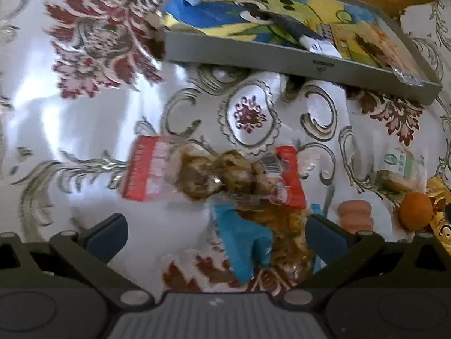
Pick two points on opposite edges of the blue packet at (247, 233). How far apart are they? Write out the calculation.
Real span ≈ 3.6 cm
Edge pixels: (222, 244), (267, 226)
Span in the image = √((267 − 222)² + (244 − 226)²) = 48 px
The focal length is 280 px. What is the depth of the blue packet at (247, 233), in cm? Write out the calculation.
Depth = focal length × real span / span in the image = 280 × 3.6 / 48 = 21.0 cm
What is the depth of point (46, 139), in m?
0.180
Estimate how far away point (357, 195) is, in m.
0.240
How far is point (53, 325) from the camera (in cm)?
4.3
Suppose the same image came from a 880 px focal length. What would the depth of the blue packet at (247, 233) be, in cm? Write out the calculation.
Depth = focal length × real span / span in the image = 880 × 3.6 / 48 = 66.0 cm
